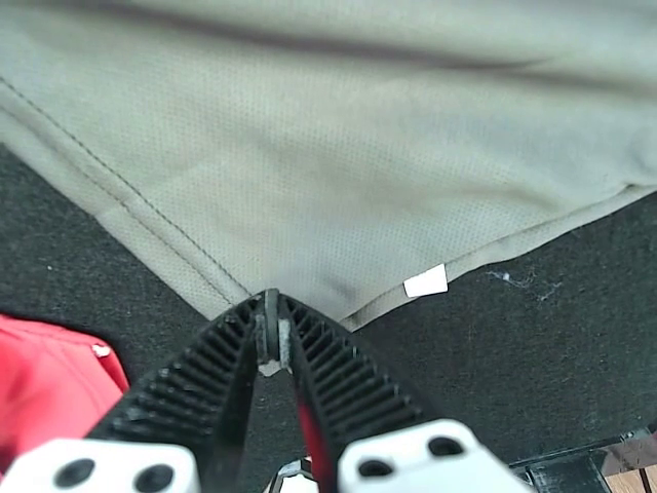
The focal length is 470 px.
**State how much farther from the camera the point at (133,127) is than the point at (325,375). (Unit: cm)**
Approx. 3.0 cm.

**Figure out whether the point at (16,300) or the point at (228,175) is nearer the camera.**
The point at (228,175).

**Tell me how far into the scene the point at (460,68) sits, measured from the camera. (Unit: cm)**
Approx. 12.7 cm.

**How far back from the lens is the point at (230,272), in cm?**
Approx. 15.0 cm.

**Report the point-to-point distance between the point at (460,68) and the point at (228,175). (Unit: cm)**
Approx. 7.1 cm.

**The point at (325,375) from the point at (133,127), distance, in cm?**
Approx. 8.5 cm.

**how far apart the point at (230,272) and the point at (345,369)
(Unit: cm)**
Approx. 6.4 cm.

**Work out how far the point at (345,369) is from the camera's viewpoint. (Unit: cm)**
Approx. 9.8 cm.

